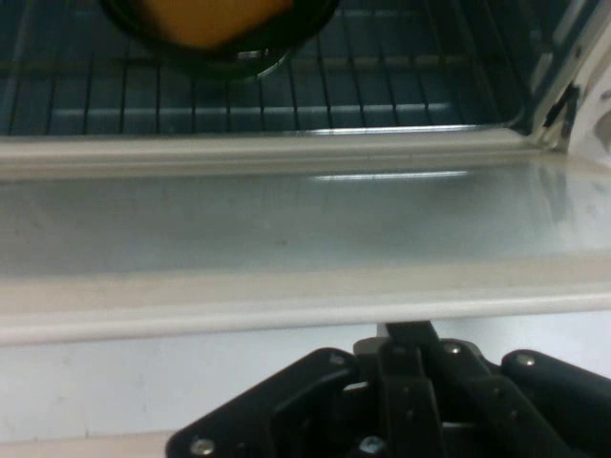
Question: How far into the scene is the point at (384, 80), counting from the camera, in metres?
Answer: Approximately 0.411 metres.

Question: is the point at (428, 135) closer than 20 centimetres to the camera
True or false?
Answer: False.

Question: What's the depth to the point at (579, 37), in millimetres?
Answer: Approximately 315 millimetres.

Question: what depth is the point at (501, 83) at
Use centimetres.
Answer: Approximately 39.4 centimetres.

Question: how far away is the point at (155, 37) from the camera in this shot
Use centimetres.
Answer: Approximately 32.8 centimetres.

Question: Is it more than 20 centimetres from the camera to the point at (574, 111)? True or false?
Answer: True.

